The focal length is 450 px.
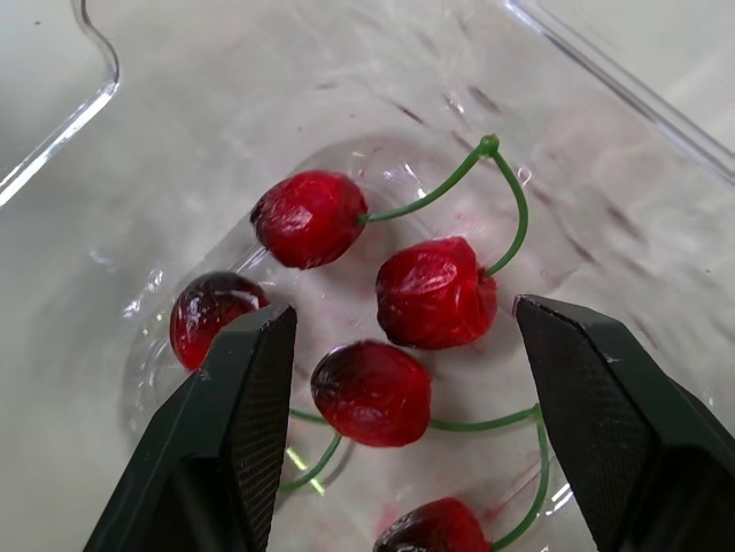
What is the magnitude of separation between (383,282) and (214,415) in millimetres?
61

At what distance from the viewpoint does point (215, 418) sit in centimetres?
6.3

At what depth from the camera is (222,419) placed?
6.3 cm

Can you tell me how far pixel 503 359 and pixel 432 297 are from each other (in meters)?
0.034

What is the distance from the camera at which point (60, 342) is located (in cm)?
15.6

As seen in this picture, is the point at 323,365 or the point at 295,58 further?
the point at 295,58

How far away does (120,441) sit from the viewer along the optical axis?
0.147 metres

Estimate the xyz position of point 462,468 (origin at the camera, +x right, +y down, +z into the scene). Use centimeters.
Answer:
(2.6, 5.3, 12.4)

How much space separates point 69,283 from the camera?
158 millimetres

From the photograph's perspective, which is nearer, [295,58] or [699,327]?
[699,327]

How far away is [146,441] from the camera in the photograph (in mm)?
63

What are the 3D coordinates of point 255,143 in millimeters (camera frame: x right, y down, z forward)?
(-38, -45, 151)

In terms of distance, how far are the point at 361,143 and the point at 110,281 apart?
0.323ft

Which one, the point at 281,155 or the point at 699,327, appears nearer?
the point at 699,327

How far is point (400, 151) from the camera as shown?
0.136m

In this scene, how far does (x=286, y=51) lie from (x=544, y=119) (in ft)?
0.288

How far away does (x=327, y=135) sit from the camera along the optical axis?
0.473 feet

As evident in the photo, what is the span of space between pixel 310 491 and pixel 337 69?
13.3 centimetres

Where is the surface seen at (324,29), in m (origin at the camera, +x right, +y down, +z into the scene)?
(-0.014, -0.083, 0.150)

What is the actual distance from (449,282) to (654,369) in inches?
1.88

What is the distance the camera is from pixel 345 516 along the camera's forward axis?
0.425 feet
